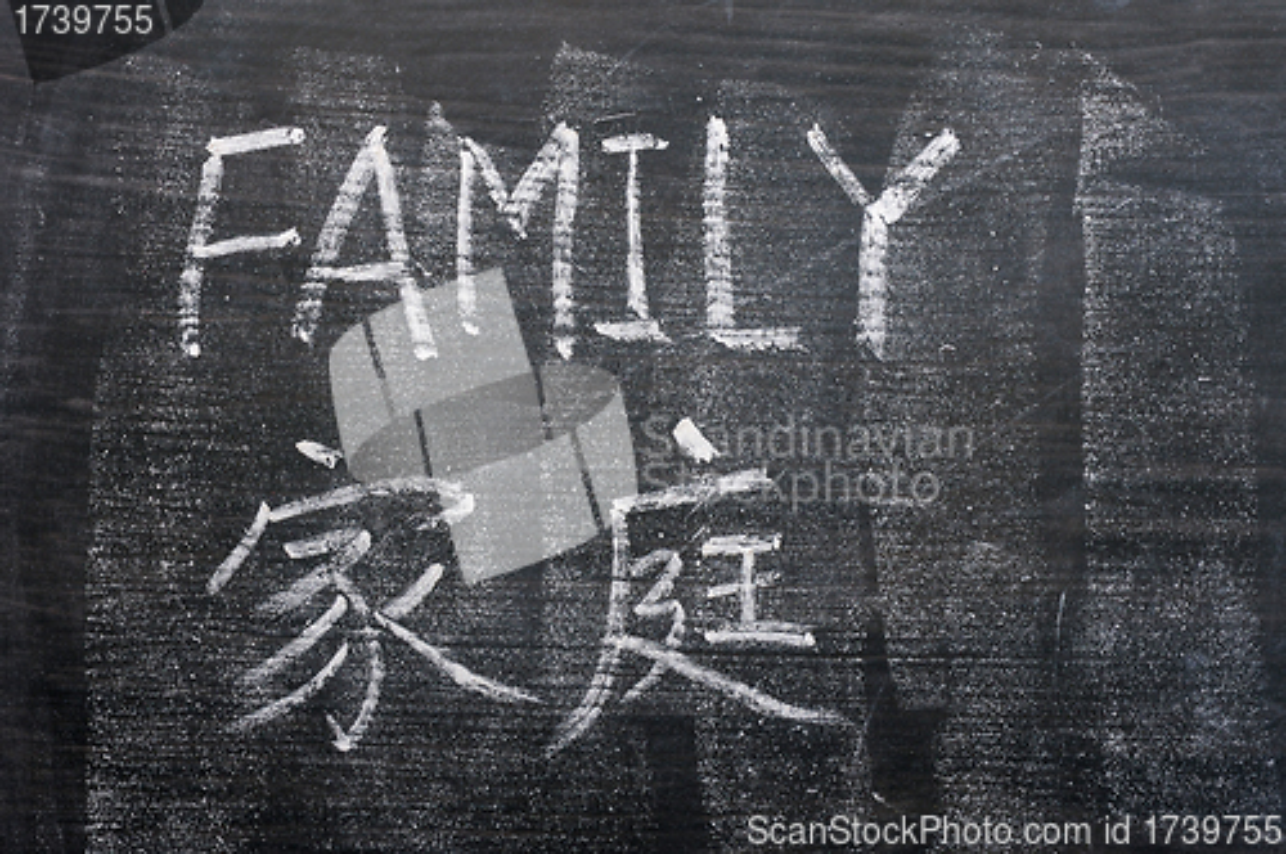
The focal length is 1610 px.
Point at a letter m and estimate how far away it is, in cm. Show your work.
Location: (518, 217)
Endpoints: (559, 124), (559, 351)
Size in pixels = 351 - 124 = 227 px
Actual size ≈ 8.5 cm
Depth = focal length · actual size / size in pixels = 1610 · 8.5 / 227 = 60.3 cm
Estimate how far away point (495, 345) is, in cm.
60.6
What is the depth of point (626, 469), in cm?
60.6
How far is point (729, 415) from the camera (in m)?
0.605
